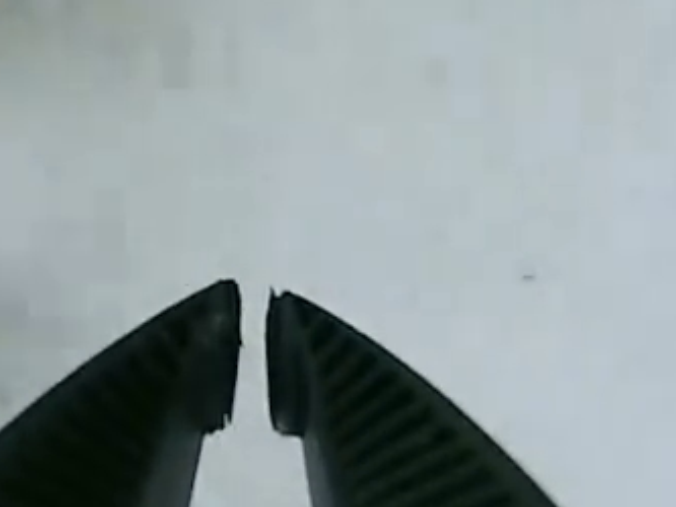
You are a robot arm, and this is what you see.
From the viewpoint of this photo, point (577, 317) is 19.4 cm away.
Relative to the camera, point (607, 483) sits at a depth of 20.6 cm.
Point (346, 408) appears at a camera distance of 11.1 cm.
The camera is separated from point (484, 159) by 18.2 cm.
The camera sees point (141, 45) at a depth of 16.7 cm.
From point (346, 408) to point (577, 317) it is 9.7 cm.
